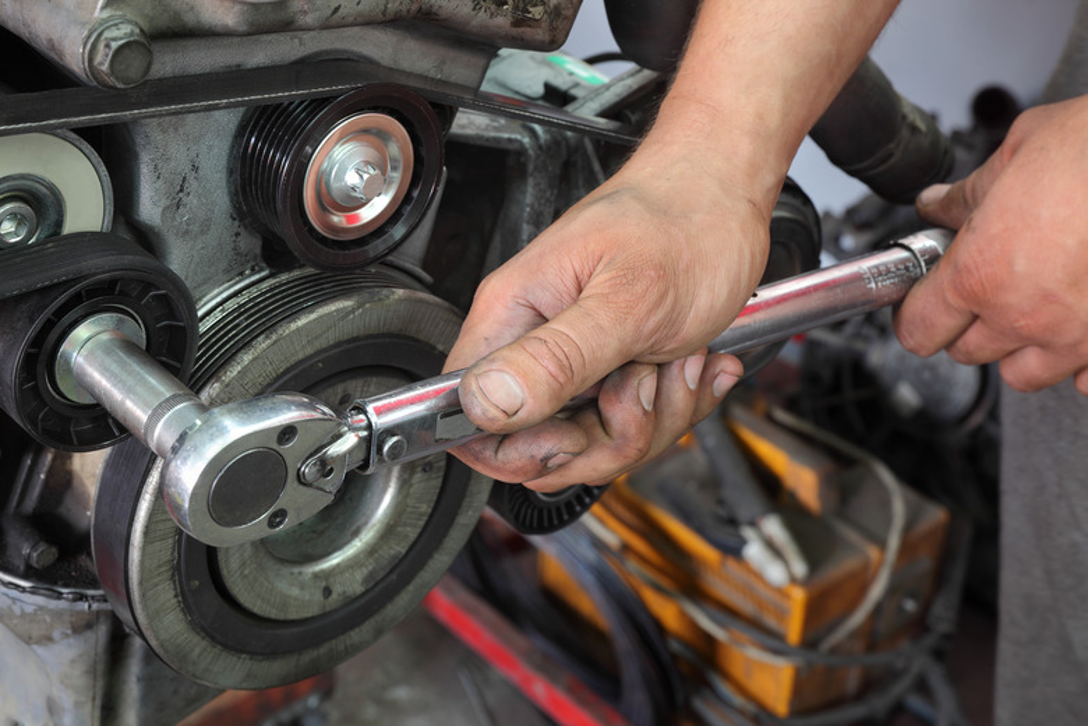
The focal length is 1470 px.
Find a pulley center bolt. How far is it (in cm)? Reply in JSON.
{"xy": [354, 175], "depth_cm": 49.6}
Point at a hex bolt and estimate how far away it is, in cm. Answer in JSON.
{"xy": [117, 53], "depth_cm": 43.1}
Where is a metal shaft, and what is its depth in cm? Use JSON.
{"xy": [751, 330], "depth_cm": 55.3}
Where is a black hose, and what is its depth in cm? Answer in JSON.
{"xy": [883, 137], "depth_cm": 64.8}
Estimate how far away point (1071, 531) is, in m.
0.782
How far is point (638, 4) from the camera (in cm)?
57.8
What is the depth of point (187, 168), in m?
0.493
